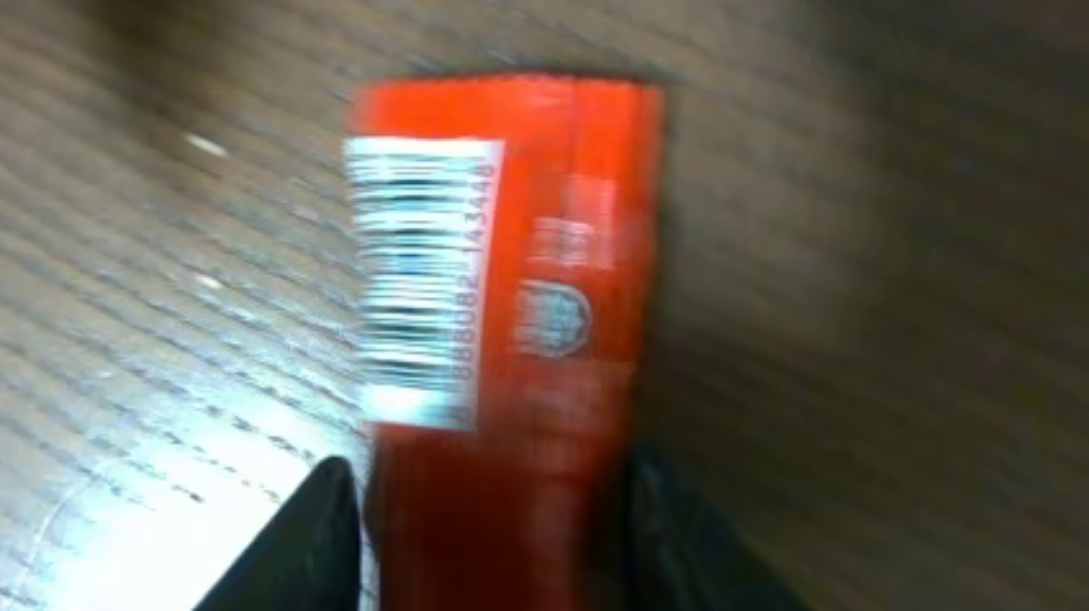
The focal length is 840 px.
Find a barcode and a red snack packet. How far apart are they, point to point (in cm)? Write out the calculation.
Barcode: at (422, 180), depth ≈ 9.4 cm
Red snack packet: at (504, 170), depth ≈ 9.2 cm
Gap in the image plane ≈ 0.9 cm
Depth gap = 9.4 − 9.2 = 0.2 cm
Straight-line distance = √(gap in the image plane² + depth gap²) = √(0.9² + 0.2²) = 0.9 cm
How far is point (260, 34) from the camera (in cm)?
11.1
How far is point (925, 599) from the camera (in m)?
0.10
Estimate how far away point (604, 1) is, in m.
0.11
